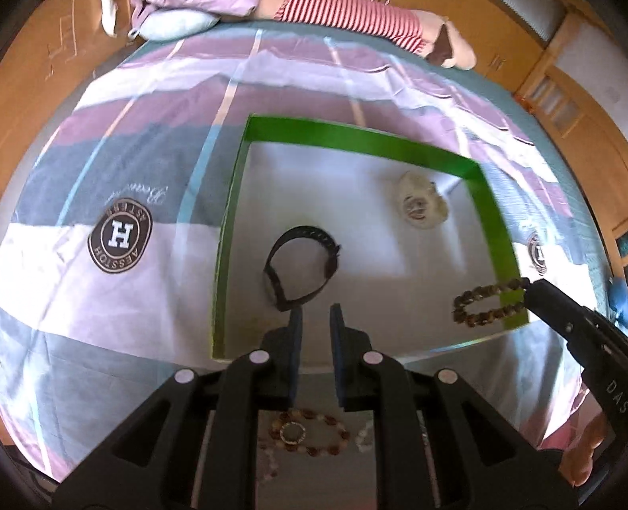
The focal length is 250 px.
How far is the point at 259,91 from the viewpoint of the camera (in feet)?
1.046

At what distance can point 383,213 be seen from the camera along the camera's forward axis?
0.865 ft

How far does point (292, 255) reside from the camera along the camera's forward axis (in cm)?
22.4

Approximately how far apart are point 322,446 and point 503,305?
230mm

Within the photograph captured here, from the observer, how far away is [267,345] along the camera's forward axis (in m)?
0.090

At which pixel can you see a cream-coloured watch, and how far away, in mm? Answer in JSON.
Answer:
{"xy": [421, 201], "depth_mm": 240}

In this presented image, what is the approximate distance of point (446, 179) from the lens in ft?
0.901

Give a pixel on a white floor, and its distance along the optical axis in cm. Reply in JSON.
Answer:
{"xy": [361, 208], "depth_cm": 26.0}

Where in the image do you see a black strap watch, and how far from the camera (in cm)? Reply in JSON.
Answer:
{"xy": [301, 268], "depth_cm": 22.1}

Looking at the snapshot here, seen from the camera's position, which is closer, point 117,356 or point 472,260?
point 117,356

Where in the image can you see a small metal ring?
(292, 433)

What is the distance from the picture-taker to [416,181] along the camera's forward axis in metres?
0.254

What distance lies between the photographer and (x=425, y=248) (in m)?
0.258

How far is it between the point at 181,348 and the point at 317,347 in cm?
11.5

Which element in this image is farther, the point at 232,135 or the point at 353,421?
the point at 232,135

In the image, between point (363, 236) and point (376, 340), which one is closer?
point (376, 340)

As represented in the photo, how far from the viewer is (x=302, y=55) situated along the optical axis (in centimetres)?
40.7

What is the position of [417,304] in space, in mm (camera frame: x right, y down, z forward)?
(105, 50, 230)

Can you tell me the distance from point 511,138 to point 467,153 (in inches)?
15.04

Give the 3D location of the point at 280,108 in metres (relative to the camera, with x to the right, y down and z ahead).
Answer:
(-0.049, -0.214, 0.310)

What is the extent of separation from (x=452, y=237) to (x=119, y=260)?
0.379 m
